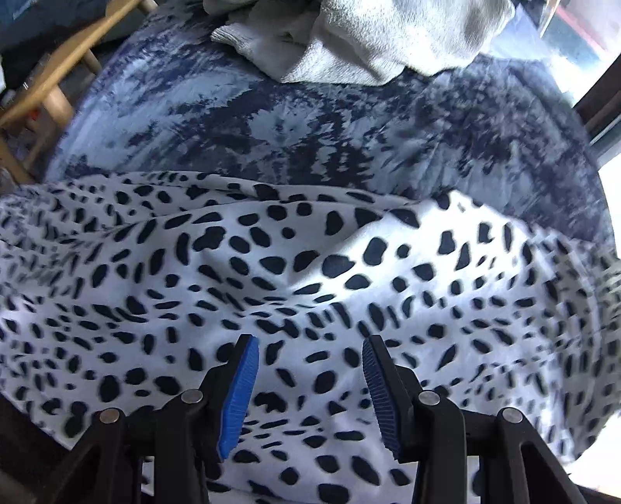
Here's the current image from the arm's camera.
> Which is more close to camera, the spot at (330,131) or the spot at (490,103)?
The spot at (330,131).
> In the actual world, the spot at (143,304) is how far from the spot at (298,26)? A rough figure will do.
0.24 meters.
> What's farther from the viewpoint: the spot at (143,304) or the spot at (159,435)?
The spot at (143,304).
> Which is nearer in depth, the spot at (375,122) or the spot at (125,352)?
The spot at (125,352).
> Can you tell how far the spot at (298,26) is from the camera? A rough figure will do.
0.18 meters.
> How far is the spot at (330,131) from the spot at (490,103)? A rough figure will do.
0.18 meters.
